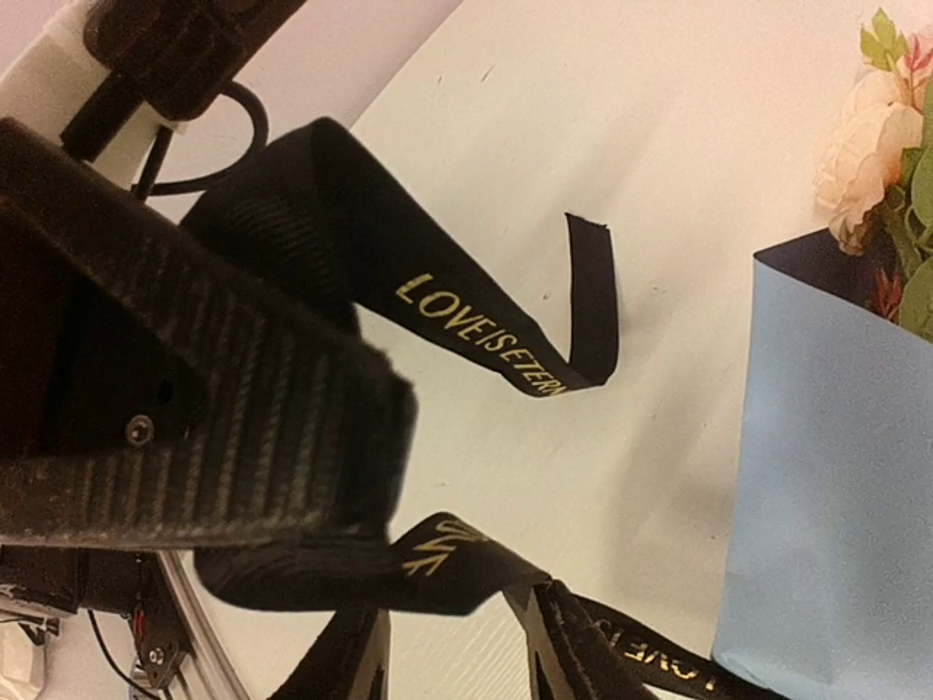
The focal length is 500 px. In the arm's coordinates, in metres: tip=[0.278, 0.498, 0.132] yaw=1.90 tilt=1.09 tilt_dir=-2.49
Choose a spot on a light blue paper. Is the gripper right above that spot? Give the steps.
Light blue paper: pixel (827, 598)
Going straight down, the gripper lands at: (467, 602)
Gap right in the image ~ 0.076 m
Gap up in the image ~ -0.011 m
Image right, in the arm's axes = (cos(yaw), sin(yaw)) = (cos(1.90), sin(1.90)) = (-0.323, 0.946)
Image up, in the arm's axes = (-sin(yaw), cos(yaw)) = (-0.946, -0.323)
Move = gap right * image right + gap up * image up = 0.076 * (-0.323, 0.946) + (-0.011) * (-0.946, -0.323) = (-0.014, 0.075) m
Target = tip + move = (0.278, 0.498) + (-0.014, 0.075) = (0.264, 0.573) m
Distance to move = sqrt((-0.014)**2 + 0.075**2) = 0.076 m
Lined up (within 0.02 m)? 0.076 >= 0.02, so no
